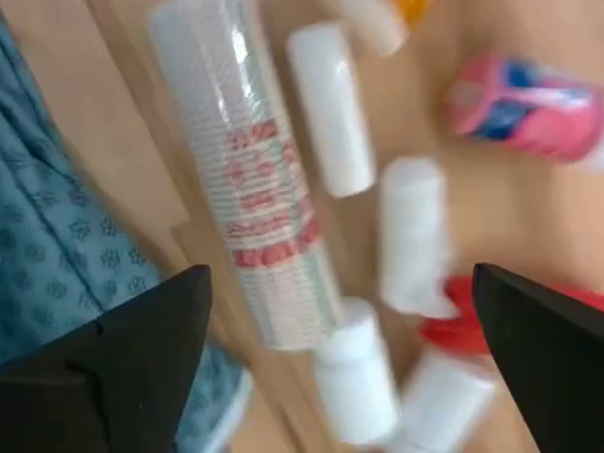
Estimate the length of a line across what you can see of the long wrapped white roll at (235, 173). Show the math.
True size ≈ 4.4 cm
Endpoints: (200, 184), (298, 156)
Size in pixels = √((298 - 200)² + (184 - 156)²) = 102 px
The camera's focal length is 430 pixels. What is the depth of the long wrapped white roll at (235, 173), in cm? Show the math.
Distance from the camera = focal length × true size / size in pixels = 430 × 4.4 / 102 = 18.5 cm
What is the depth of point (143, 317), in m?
0.07
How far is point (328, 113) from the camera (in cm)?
19.8
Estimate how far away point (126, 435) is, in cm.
6.6
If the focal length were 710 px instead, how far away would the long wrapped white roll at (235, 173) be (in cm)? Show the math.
Distance from the camera = focal length × true size / size in pixels = 710 × 4.4 / 102 = 30.6 cm
